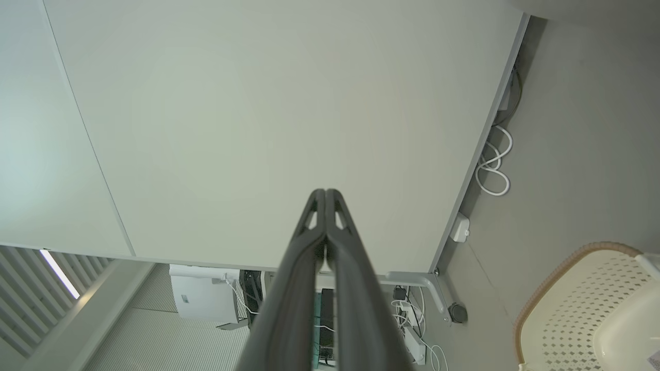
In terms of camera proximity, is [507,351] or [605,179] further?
[507,351]

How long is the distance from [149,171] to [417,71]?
2.734 feet

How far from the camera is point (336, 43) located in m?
0.60

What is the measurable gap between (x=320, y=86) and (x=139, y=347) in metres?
2.79

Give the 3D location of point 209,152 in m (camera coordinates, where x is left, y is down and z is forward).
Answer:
(0.351, -0.092, 0.743)

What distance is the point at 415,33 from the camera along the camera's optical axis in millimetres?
584

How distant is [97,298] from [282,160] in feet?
8.87

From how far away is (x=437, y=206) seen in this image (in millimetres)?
831

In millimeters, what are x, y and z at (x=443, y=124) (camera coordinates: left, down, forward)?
(-321, -163, 692)

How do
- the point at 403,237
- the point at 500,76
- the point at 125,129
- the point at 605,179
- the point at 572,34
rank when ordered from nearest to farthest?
the point at 605,179 → the point at 572,34 → the point at 500,76 → the point at 125,129 → the point at 403,237

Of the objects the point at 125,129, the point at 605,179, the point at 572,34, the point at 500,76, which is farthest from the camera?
the point at 125,129

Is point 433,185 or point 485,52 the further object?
point 433,185

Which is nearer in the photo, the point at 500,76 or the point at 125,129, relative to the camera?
the point at 500,76

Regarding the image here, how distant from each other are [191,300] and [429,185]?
3.497ft

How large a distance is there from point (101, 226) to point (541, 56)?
57.46 inches

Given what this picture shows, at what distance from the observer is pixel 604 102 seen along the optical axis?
1.450 ft

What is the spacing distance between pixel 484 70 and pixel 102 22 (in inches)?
37.02

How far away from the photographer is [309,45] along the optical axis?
60.0cm

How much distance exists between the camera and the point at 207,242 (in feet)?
3.05

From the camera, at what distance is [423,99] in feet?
2.16

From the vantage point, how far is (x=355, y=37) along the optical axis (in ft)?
1.94

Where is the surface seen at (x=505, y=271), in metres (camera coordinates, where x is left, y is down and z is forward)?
(-0.493, 0.247, 0.680)

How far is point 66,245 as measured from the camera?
0.94 m
